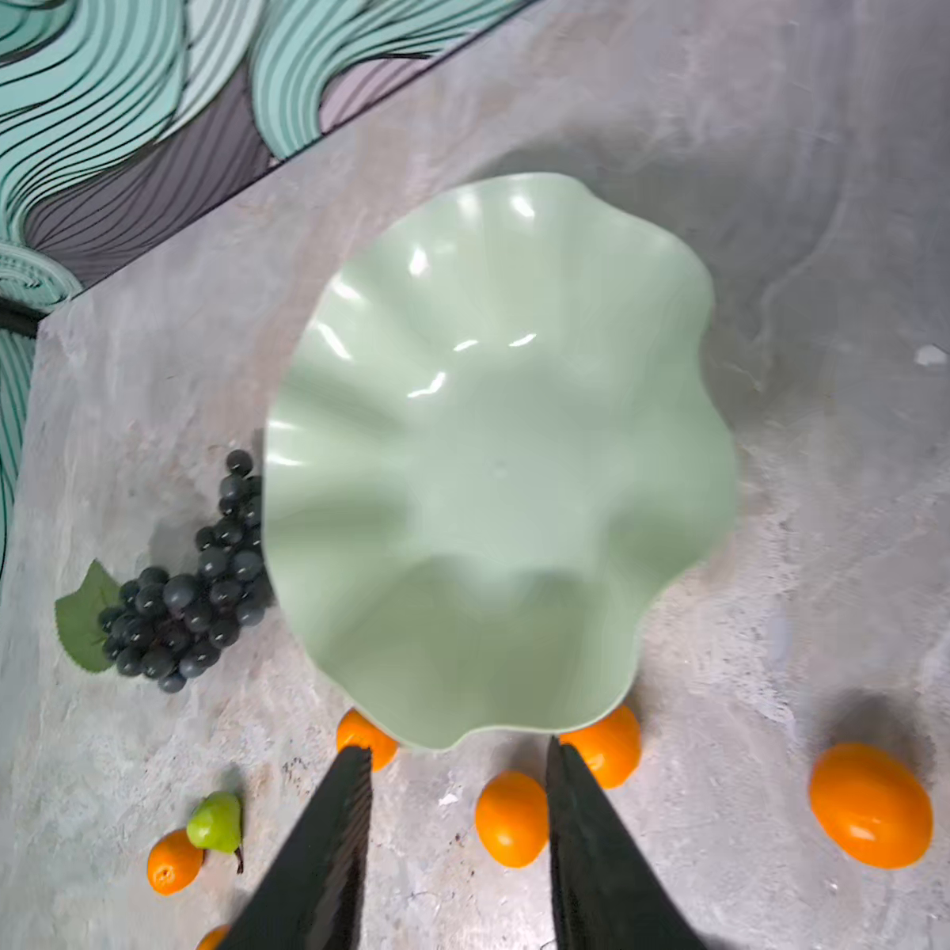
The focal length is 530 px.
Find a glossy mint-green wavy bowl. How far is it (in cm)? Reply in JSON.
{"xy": [503, 473], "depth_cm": 27.9}
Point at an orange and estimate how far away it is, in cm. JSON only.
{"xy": [872, 806], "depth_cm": 16.4}
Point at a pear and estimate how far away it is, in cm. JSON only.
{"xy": [218, 816], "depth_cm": 32.5}
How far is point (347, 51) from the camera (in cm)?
38.5
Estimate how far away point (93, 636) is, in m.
0.373
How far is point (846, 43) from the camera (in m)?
0.229
